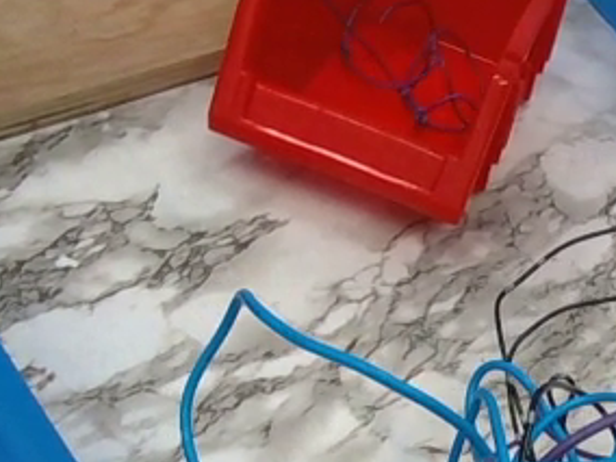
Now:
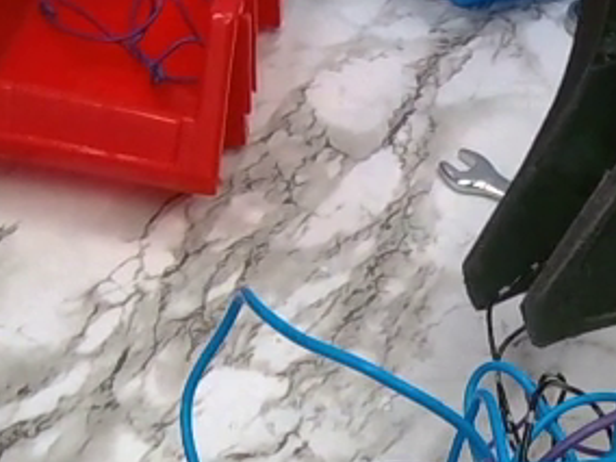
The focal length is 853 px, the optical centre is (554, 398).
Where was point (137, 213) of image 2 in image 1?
[385, 229]
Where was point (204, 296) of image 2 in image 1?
[427, 308]
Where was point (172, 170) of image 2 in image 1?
[430, 197]
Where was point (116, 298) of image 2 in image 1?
[355, 295]
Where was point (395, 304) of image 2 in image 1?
[588, 351]
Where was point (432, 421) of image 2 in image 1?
hidden
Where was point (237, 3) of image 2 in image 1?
[515, 70]
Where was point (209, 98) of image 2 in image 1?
[473, 144]
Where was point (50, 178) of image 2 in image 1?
[322, 188]
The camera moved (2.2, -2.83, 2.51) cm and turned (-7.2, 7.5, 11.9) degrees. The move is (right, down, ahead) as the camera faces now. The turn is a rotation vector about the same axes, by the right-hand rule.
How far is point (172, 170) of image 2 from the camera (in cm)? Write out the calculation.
Same point in image 1: (430, 197)
Lens distortion: small
Corrected for the turn = (430, 197) rotated by (7.2, -7.5, -11.9) degrees = (253, 117)
Shift in x = 253 - 172 = 81 px
Pixels from centre = 253 - 554 = -301 px
Depth = (focal length * move right - pixels from centre * move ahead) / shift = (853 * 2.2 - (-301) * 2.51) / 81 = (1876.6 - (-755.51)) / 81 = 2632.11 / 81 = 32.5 cm
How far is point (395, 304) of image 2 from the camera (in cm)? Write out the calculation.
Same point in image 1: (588, 351)
Lens distortion: small
Corrected for the turn = (588, 351) rotated by (7.2, -7.5, -11.9) degrees = (454, 248)
Shift in x = 454 - 395 = 59 px
Pixels from centre = 454 - 554 = -100 px
Depth = (focal length * move right - pixels from centre * move ahead) / shift = (853 * 2.2 - (-100) * 2.51) / 59 = (1876.6 - (-251)) / 59 = 2127.6 / 59 = 36.1 cm
